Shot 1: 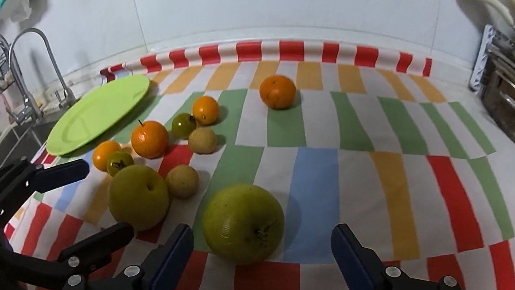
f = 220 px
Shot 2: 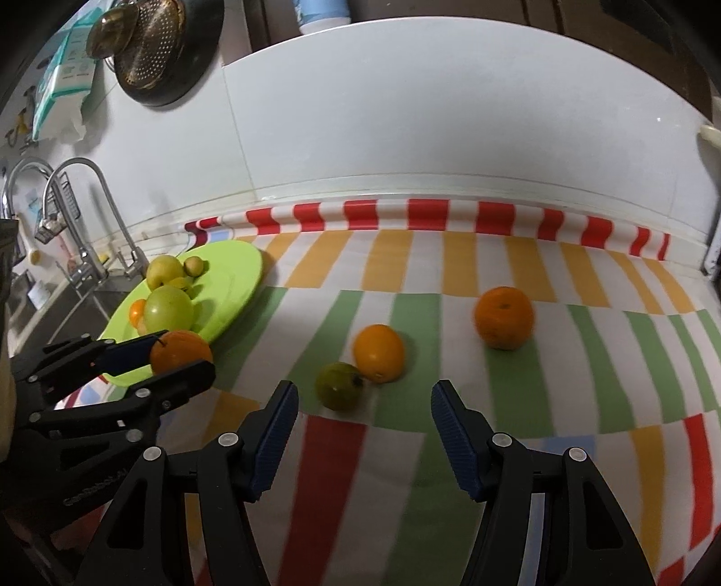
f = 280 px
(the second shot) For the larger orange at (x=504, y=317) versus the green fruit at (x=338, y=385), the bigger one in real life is the larger orange.
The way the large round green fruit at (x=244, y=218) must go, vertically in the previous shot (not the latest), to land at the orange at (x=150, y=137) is up.
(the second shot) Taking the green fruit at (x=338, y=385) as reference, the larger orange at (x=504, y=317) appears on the right side in the photo.
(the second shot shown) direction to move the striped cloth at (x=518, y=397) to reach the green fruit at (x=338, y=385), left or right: left
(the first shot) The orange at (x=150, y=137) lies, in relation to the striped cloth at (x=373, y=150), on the left side of it in the image.
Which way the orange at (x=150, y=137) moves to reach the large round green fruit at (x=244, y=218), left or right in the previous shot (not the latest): right.
